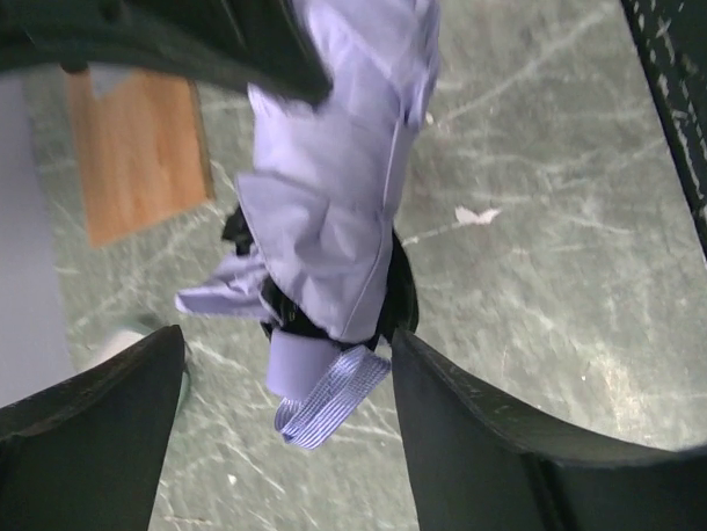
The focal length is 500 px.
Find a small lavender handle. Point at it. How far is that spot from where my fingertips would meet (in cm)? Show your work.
Where the fingertips would meet: at (286, 340), depth: about 14.9 cm
Small lavender handle: at (298, 363), depth: about 17.8 cm
Ahead = object depth - fingertip depth = 17.8 - 14.9 = 2.9 cm
Right of the fingertips: about 0.3 cm
Down from the fingertips: about 1.2 cm
Distance = sqrt(ahead^2 + right^2 + down^2) = sqrt(2.9^2 + 0.3^2 + 1.2^2) = 3.2 cm
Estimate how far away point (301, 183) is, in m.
0.18
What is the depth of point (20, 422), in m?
0.08
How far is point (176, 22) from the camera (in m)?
0.17
